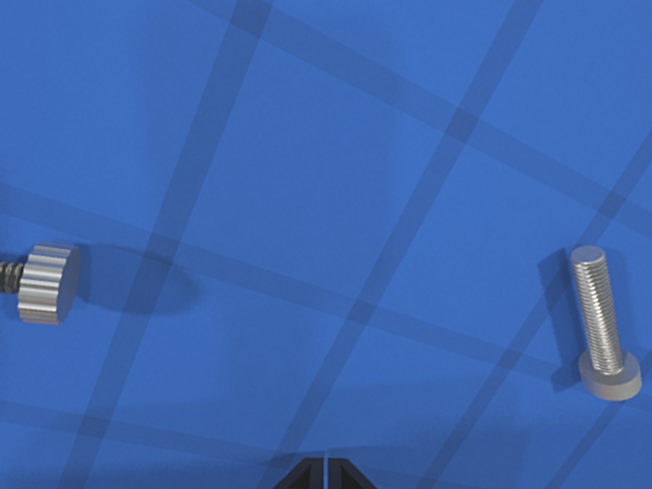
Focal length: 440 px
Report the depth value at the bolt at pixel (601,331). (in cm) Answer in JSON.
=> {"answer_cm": 9.2}
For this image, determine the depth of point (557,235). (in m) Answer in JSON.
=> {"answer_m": 0.090}
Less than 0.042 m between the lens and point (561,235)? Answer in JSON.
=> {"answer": false}
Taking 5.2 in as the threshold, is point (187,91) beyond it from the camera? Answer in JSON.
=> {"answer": false}
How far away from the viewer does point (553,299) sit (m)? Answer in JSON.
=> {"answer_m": 0.097}
